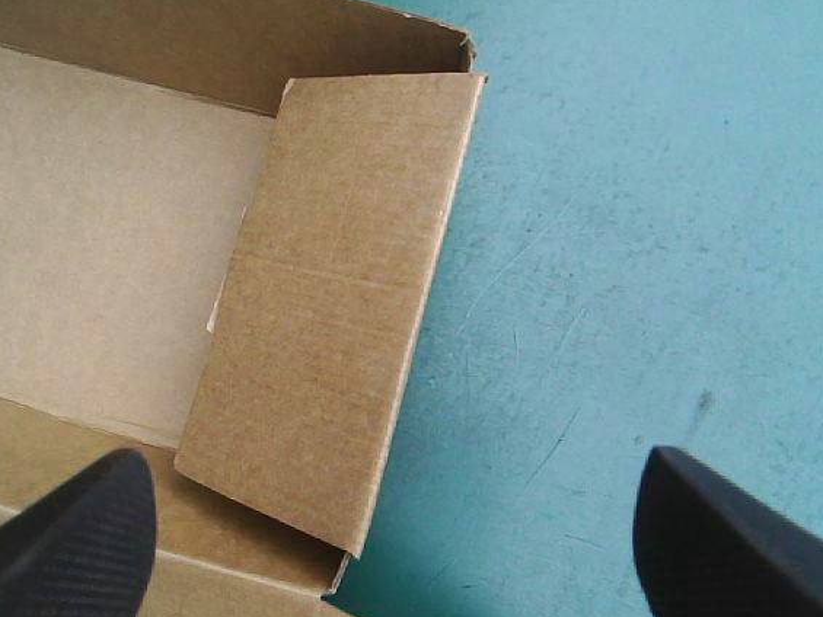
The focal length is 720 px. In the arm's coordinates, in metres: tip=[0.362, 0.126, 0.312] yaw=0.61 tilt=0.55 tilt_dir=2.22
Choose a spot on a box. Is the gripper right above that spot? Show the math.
Box: pixel (185, 194)
Going straight down, the gripper lands at: (394, 466)
Error right in the picture ~ -0.109 m
Error up in the picture ~ 0.135 m
Picture right, in the arm's axes = (cos(yaw), sin(yaw)) = (cos(0.61), sin(0.61)) = (0.820, 0.573)
Picture up, in the arm's axes = (-sin(yaw), cos(yaw)) = (-0.573, 0.820)
Move = error right * picture right + error up * picture up = -0.109 * (0.820, 0.573) + 0.135 * (-0.573, 0.820) = (-0.167, 0.048) m
Goal = tip + move = (0.362, 0.126) + (-0.167, 0.048) = (0.195, 0.174) m
Length of the move = sqrt((-0.167)**2 + 0.048**2) = 0.174 m
Lined up (within 0.02 m)? 0.174 >= 0.02, so no
